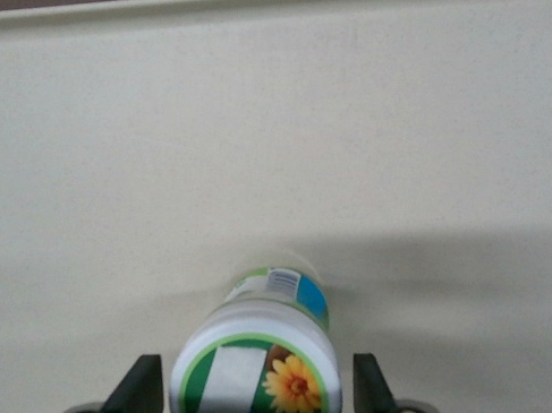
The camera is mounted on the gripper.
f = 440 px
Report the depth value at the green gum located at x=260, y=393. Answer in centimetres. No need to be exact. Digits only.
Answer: 13
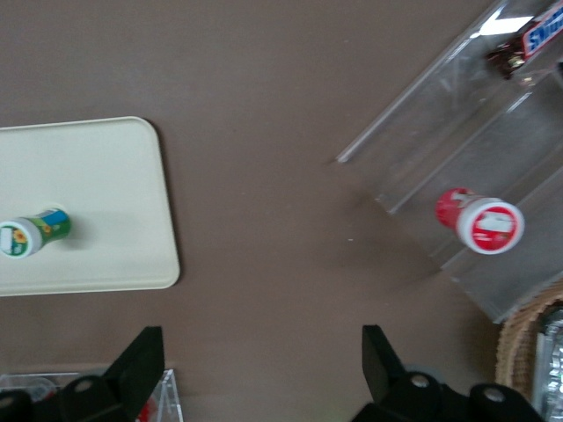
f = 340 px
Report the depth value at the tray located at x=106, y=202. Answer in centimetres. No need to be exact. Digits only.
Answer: 52
